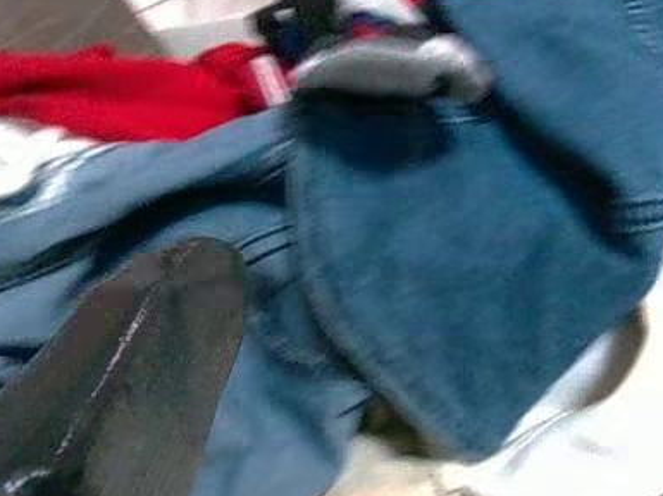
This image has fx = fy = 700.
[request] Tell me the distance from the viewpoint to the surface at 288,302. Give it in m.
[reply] 0.260 m, roughly.
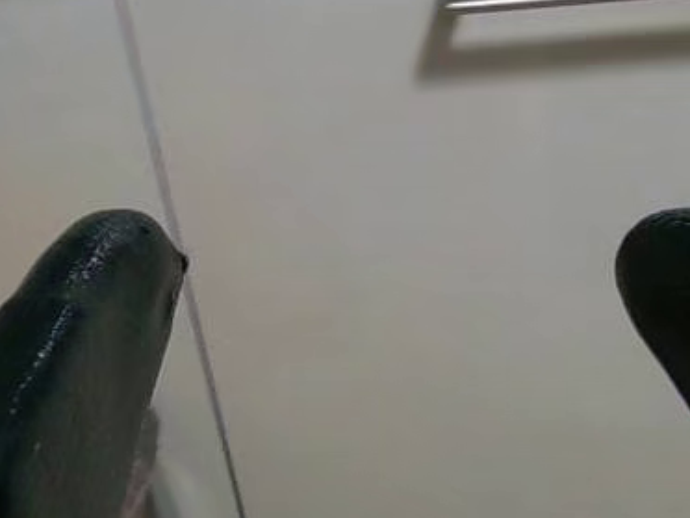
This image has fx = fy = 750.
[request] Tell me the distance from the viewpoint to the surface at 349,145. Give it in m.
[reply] 0.483 m, roughly.
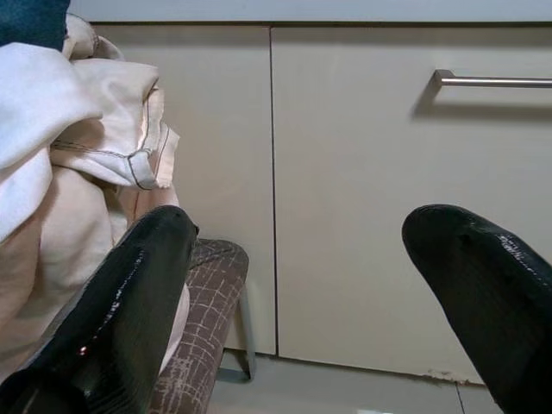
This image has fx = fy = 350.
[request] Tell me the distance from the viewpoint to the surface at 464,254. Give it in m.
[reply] 0.078 m, roughly.
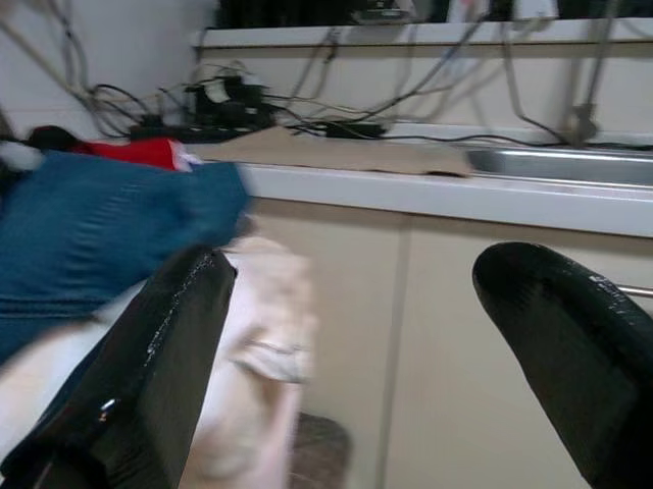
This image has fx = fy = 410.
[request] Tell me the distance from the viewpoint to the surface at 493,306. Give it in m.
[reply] 0.098 m, roughly.
